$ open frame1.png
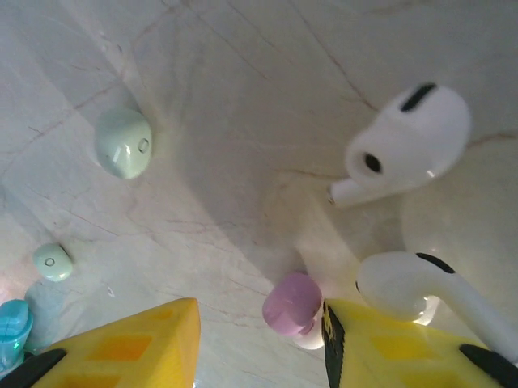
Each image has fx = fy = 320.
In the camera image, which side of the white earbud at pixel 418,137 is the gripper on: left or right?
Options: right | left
left
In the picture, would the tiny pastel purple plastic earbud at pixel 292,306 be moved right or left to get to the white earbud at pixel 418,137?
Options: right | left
right
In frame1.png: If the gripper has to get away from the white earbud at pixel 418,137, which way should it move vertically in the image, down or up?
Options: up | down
down
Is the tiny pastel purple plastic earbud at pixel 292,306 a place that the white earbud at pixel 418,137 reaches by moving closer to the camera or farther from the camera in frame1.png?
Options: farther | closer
farther
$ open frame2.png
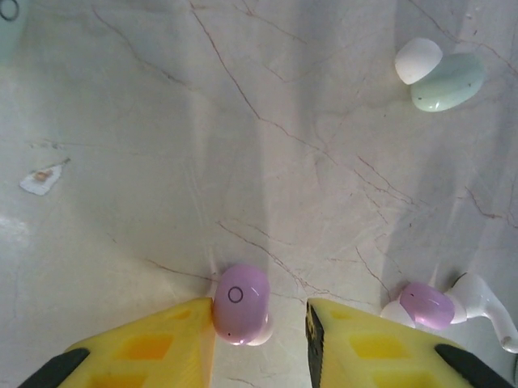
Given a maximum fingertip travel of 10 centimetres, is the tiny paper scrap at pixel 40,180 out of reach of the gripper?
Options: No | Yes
No
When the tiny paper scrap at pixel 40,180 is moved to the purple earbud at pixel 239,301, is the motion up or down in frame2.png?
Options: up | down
down
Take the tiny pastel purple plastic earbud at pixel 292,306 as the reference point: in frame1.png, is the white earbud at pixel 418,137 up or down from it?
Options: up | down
up
